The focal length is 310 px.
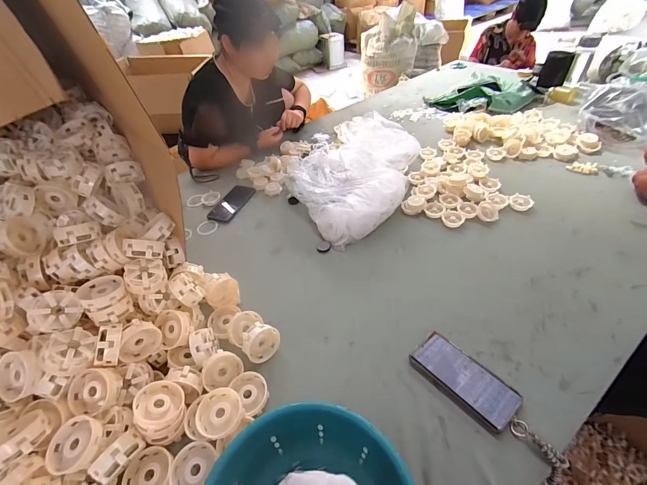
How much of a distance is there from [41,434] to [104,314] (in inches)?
6.71

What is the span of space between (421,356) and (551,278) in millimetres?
363

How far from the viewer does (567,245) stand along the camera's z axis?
30.02 inches

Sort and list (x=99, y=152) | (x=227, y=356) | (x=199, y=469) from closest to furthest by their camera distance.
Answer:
(x=199, y=469) < (x=227, y=356) < (x=99, y=152)

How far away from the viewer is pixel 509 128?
105.7cm

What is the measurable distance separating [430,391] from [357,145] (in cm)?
70.3

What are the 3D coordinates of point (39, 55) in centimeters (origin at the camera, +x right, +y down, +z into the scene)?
(-43.2, -28.4, 46.4)

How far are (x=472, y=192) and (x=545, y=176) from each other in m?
0.300

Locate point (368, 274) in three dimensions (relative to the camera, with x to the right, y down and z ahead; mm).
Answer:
(108, 76, 734)

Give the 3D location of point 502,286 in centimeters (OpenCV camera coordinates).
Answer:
(38.1, 9.4, 65.0)

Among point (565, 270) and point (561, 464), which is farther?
point (565, 270)

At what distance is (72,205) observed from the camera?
23.12 inches

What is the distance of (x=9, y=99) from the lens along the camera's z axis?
0.467 meters

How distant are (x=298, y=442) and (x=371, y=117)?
937 mm

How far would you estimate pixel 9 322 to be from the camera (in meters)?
0.476

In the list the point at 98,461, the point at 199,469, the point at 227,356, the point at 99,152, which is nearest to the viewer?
the point at 98,461

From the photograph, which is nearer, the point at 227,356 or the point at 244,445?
the point at 244,445

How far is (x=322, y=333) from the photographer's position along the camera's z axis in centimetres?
63.0

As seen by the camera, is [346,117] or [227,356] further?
[346,117]

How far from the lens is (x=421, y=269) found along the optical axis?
2.421 ft

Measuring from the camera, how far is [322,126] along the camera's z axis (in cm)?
128.5

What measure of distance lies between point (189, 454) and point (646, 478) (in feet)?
3.441

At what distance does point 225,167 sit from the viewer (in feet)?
3.604
